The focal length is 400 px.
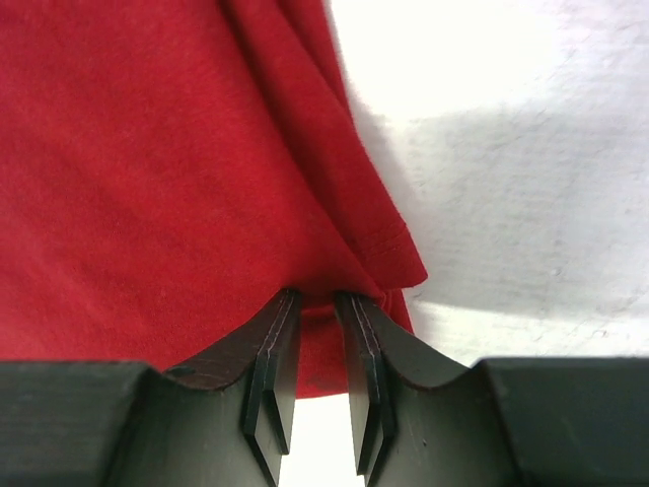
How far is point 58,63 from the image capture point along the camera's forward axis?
119 millimetres

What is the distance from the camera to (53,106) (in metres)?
0.128

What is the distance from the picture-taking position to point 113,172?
0.134 meters

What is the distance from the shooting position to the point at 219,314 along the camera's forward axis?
0.156 meters

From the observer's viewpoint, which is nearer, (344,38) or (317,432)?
(344,38)

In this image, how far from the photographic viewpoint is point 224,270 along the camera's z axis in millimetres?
143

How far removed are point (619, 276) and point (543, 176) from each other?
41 millimetres

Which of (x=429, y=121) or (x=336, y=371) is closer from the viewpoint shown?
(x=429, y=121)

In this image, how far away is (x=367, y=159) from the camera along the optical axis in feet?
0.383

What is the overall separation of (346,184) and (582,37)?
0.067m

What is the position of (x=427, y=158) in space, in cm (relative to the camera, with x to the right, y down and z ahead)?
(3.1, -2.5, 11.8)

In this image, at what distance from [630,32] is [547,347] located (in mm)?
99

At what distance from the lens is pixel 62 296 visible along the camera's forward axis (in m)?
0.177

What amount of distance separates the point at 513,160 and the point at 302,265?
0.070 meters

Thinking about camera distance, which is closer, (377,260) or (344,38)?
(344,38)

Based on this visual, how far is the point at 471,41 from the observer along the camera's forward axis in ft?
0.324

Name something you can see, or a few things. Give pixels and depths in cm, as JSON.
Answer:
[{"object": "shirt", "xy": [152, 183], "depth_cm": 13.2}]

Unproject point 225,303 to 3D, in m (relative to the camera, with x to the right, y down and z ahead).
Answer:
(-0.037, 0.024, 0.152)
